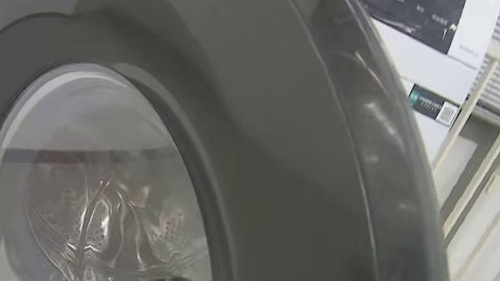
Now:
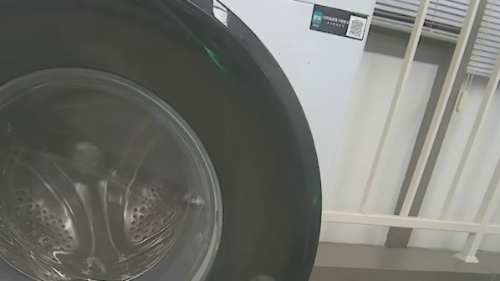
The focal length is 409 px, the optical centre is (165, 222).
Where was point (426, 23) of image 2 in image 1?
[479, 103]
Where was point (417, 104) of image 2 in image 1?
[449, 177]
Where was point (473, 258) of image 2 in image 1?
out of view
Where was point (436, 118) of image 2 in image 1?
[464, 194]
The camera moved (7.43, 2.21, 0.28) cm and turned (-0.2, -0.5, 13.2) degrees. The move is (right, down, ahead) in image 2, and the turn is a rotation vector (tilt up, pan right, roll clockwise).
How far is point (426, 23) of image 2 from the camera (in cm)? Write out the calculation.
In image 1: (479, 103)
Lens distortion: too large to triangulate
Depth ≈ 136.2 cm
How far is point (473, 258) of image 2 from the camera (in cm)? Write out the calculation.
In image 1: out of view, so can't triangulate
Depth ≈ 164.5 cm
